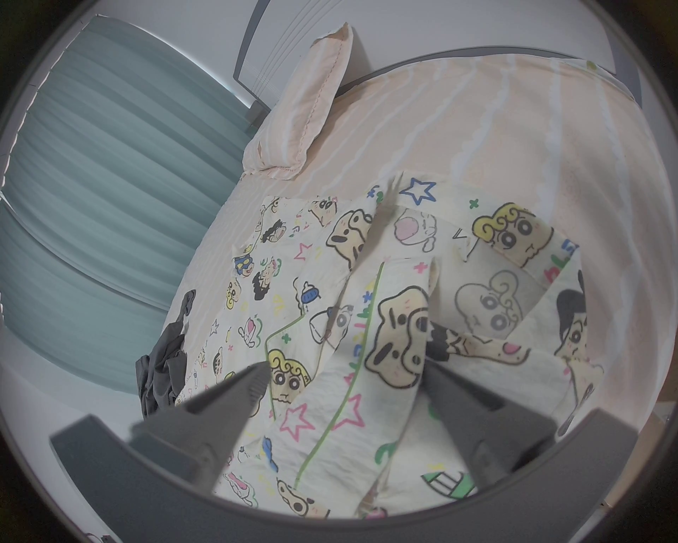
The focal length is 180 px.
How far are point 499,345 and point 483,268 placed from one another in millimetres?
45

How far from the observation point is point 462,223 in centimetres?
10.8

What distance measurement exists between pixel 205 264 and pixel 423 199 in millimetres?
711

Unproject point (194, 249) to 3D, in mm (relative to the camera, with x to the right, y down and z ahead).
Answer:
(-1141, -172, 1222)

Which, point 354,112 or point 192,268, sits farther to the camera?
point 192,268

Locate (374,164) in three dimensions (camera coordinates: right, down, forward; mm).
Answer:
(44, -130, 202)

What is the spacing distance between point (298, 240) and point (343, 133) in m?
0.258

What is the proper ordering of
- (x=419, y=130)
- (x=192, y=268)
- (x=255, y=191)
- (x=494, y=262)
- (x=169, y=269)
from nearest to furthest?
1. (x=494, y=262)
2. (x=419, y=130)
3. (x=255, y=191)
4. (x=192, y=268)
5. (x=169, y=269)

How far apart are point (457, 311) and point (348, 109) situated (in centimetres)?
50.0

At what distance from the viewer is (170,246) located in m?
1.097

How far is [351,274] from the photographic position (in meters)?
0.142

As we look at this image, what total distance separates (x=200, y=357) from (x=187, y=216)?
1324 millimetres

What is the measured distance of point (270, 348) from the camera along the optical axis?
0.144 metres

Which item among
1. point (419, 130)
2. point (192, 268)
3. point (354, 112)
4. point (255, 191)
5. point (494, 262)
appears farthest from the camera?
point (192, 268)

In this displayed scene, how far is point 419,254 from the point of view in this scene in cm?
12.2

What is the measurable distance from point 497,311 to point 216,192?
1.613 m

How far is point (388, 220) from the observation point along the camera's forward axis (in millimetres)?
148

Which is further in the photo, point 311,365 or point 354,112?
point 354,112

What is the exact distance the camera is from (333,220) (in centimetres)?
16.0

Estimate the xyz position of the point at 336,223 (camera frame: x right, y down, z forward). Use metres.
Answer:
(-0.001, -0.039, 0.147)

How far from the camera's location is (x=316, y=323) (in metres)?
0.142

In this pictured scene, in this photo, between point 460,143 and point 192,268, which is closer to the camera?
point 460,143

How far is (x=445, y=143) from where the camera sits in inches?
5.81
